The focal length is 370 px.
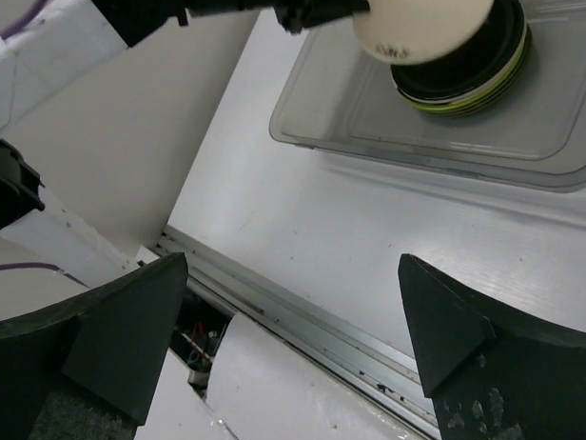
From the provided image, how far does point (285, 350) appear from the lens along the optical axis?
20.02 inches

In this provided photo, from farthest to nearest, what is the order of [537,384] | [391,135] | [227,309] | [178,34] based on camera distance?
[178,34] > [227,309] > [391,135] > [537,384]

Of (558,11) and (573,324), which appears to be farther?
(558,11)

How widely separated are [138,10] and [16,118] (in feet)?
0.499

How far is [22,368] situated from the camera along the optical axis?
0.066 m

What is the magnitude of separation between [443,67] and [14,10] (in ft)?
2.364

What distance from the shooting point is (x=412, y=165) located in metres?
0.474

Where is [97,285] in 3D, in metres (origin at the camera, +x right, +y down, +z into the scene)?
(-0.263, 0.088, 0.509)

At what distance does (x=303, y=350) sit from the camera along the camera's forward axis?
50.2 centimetres

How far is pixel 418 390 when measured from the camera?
390 mm

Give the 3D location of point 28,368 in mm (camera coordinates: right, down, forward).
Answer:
(-47, 26, 68)

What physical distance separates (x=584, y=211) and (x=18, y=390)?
41.8 cm

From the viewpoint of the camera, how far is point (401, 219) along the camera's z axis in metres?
0.460

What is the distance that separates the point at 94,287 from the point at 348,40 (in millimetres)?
533

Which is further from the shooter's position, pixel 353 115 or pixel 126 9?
pixel 353 115

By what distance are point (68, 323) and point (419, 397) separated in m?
0.390

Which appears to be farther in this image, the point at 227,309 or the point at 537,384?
the point at 227,309

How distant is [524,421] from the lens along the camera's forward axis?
66 millimetres

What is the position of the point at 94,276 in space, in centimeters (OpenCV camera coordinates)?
(-26.1, 7.5, 49.8)

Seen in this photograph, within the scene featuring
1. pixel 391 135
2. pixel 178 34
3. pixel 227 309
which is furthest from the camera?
pixel 178 34

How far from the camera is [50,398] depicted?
0.074 metres

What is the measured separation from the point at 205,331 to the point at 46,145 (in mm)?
475

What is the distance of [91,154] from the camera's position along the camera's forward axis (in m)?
0.779
